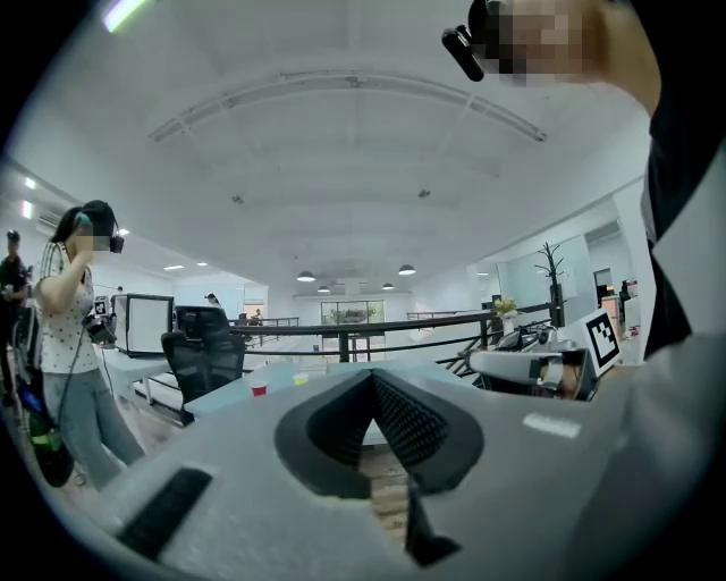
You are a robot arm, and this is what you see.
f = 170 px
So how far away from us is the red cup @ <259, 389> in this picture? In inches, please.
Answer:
22.9 in, roughly.
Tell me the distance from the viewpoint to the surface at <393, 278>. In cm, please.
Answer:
663.7 cm or so.
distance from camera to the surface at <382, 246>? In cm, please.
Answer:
Roughly 569.0 cm.
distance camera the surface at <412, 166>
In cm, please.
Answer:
I'd estimate 269.3 cm.
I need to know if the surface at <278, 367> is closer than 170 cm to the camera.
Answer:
Yes
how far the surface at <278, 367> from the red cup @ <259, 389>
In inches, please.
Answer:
Roughly 20.5 in.
